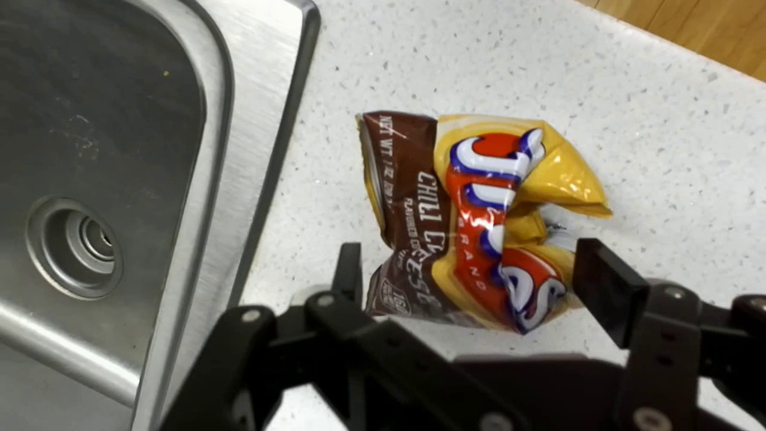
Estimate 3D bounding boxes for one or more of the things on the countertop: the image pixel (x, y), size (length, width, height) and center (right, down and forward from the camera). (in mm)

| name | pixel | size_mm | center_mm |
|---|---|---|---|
| chili cheese chip bag | [455, 200] | [95, 92, 67] | [39, 5, 189] |

